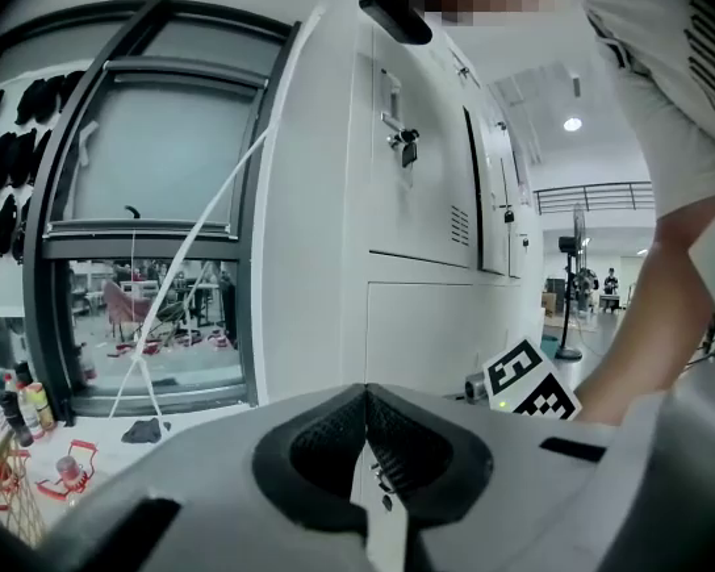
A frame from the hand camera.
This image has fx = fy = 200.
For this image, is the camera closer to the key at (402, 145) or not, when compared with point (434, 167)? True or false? true
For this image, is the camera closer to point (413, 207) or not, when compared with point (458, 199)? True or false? true
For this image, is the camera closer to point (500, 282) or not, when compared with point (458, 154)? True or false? false
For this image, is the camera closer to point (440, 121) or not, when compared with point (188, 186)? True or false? true
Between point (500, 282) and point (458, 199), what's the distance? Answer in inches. approximately 12.3 inches
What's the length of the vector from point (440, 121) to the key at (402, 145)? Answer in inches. approximately 7.1 inches
